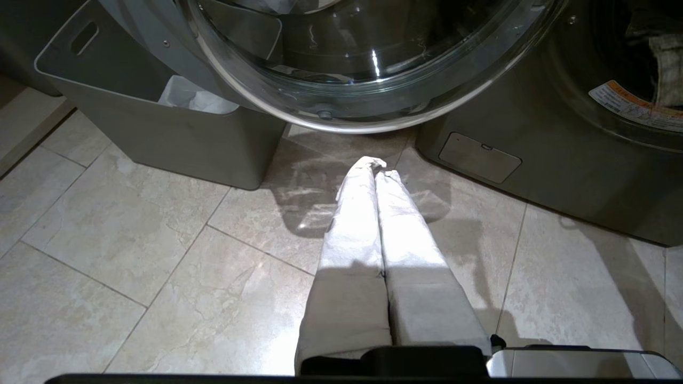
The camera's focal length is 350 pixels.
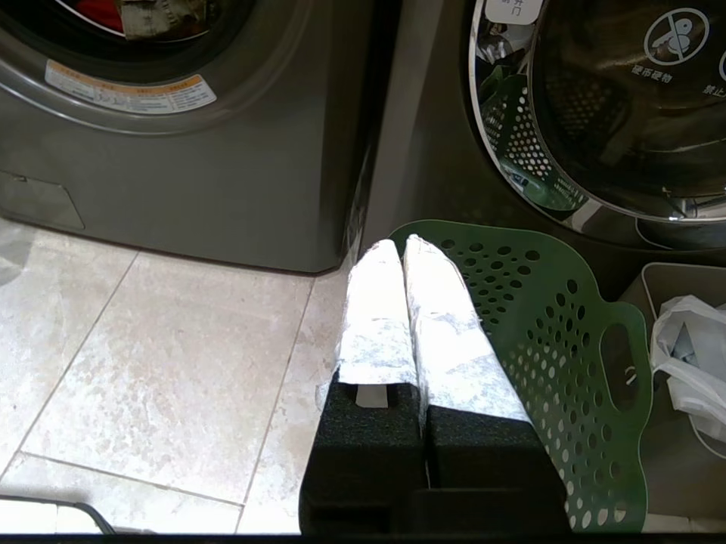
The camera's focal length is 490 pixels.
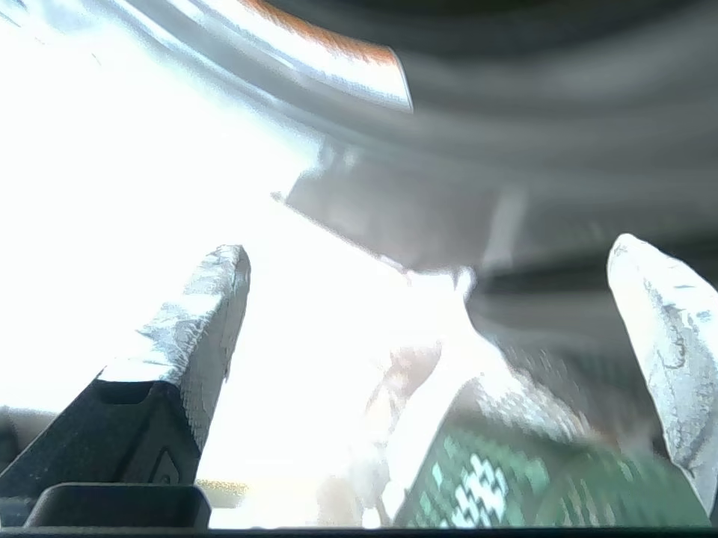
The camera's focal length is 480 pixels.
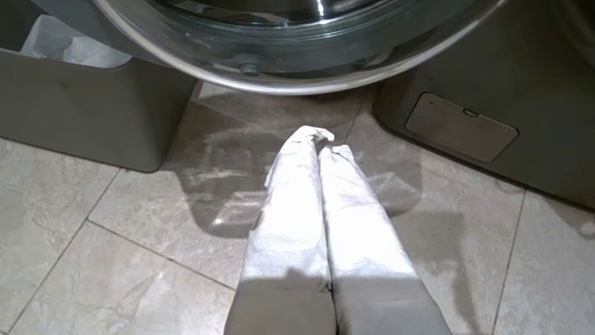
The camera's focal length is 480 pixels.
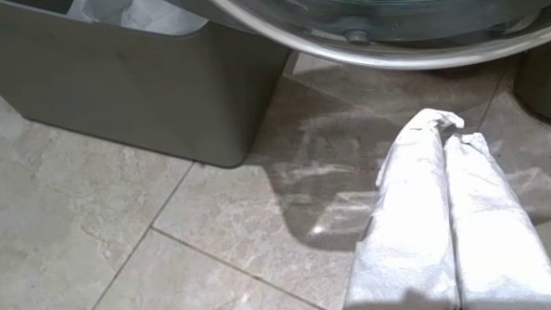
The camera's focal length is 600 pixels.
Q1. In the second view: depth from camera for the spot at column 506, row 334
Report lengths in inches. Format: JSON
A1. {"value_in": 30.9}

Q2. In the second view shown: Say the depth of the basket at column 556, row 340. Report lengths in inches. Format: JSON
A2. {"value_in": 27.0}

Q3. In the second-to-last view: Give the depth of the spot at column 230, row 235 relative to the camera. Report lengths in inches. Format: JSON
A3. {"value_in": 31.4}

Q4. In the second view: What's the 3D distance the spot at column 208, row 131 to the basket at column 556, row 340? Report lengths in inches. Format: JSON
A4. {"value_in": 22.3}

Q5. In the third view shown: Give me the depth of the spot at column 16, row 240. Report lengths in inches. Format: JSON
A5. {"value_in": 23.3}

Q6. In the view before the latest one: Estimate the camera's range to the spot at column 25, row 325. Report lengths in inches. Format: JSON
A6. {"value_in": 27.4}

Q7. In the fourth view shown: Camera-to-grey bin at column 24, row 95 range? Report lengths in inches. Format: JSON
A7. {"value_in": 25.8}

